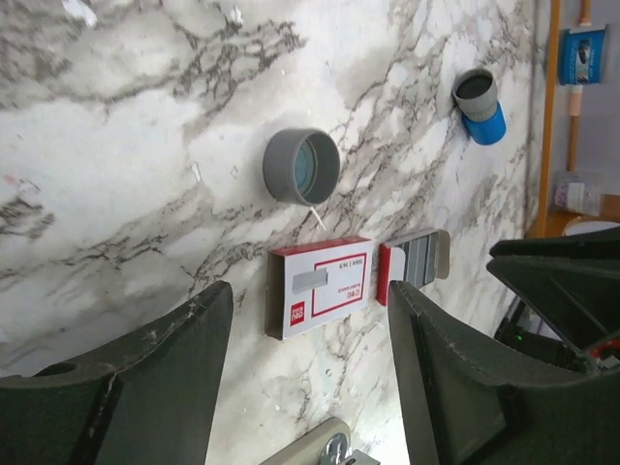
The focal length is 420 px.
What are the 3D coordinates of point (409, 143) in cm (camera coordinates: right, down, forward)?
(6.4, -5.7, 26.8)

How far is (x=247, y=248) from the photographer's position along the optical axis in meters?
0.177

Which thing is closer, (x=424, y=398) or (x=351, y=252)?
(x=424, y=398)

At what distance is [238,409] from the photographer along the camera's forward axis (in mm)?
187

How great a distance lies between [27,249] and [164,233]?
0.040m

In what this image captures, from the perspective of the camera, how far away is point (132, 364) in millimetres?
77

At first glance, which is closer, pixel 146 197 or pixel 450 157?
pixel 146 197

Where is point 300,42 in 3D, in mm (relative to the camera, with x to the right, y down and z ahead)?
(-4, -82, 181)

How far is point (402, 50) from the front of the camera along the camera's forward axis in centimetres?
24.5

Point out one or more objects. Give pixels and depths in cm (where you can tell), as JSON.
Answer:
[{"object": "sleeve", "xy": [320, 285], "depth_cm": 20.2}, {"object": "grey cap", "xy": [302, 168]}]

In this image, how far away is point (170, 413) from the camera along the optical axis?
9.0 centimetres

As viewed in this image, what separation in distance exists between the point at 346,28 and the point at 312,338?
15.7 centimetres

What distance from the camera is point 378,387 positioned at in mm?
287

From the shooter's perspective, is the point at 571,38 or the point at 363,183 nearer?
the point at 363,183

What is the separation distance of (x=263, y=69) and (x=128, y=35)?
0.178 ft

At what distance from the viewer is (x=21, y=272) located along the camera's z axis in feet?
0.381

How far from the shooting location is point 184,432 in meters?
0.098

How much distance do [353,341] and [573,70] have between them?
44.1cm
